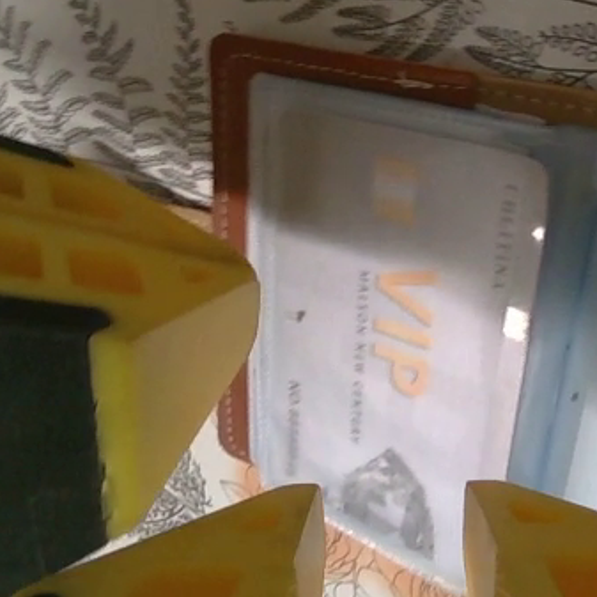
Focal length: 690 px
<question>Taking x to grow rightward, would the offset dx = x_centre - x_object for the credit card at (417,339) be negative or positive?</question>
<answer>negative</answer>
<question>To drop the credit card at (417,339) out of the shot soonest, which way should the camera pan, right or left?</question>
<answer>left</answer>
